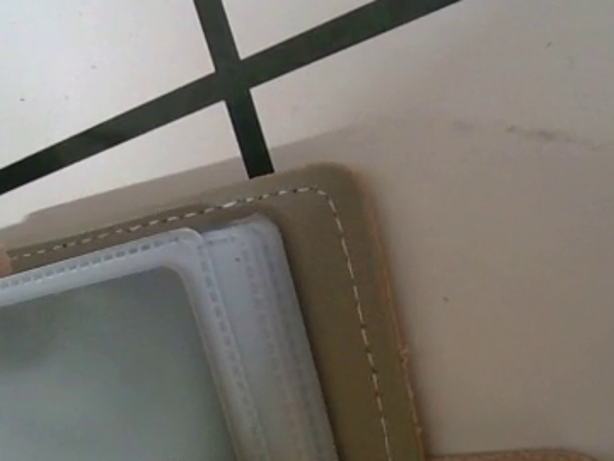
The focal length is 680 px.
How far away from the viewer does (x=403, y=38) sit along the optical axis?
0.084 metres

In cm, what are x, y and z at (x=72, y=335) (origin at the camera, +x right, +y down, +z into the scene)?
(-3.5, 1.5, 9.6)

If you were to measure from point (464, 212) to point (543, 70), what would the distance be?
0.018 m

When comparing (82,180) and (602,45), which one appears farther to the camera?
(82,180)

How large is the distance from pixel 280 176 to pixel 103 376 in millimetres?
39

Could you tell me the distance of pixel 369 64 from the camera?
85 mm

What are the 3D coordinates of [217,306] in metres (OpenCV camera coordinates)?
(-0.012, 0.010, 0.088)

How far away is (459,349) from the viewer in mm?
87

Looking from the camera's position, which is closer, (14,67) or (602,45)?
(602,45)

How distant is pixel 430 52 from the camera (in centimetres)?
8.3

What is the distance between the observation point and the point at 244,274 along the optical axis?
0.286ft

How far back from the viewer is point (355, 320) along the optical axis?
88 millimetres

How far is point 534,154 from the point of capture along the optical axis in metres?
0.081

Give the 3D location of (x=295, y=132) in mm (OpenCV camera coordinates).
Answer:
(-2, -13, 90)

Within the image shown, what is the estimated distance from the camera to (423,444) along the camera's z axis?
0.292 feet

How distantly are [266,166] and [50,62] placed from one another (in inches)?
1.51

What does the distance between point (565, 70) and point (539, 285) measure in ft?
0.079

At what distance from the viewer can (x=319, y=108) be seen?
88mm

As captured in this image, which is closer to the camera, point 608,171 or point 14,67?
point 608,171

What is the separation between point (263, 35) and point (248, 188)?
0.020 meters

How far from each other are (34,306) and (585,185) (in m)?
0.076
